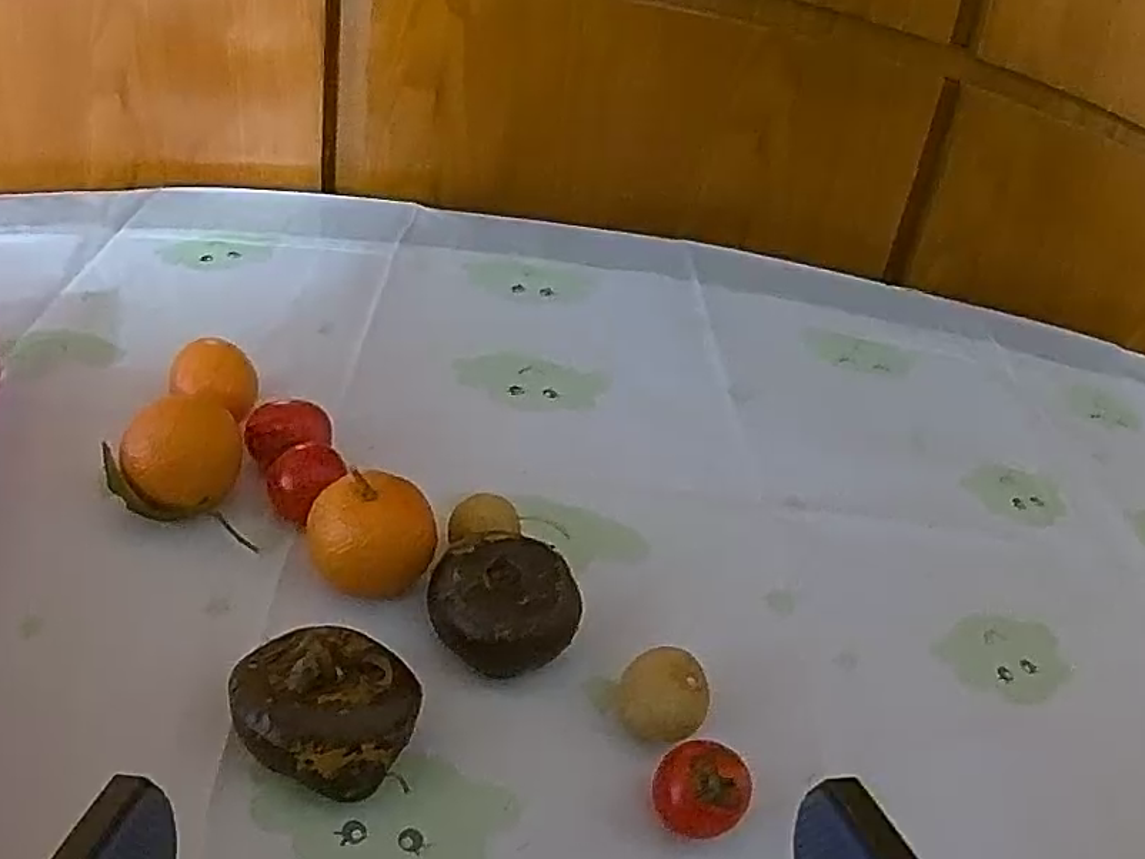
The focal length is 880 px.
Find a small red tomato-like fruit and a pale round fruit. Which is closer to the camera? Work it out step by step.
Small red tomato-like fruit: pixel (703, 786), depth ~ 21.3 cm
Pale round fruit: pixel (663, 694), depth ~ 23.8 cm
Compare the depths: 21.3 < 23.8
Answer: small red tomato-like fruit
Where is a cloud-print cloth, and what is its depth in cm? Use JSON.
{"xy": [931, 541], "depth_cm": 33.4}
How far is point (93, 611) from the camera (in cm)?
25.5
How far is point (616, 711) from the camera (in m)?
0.254
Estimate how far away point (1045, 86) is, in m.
0.446
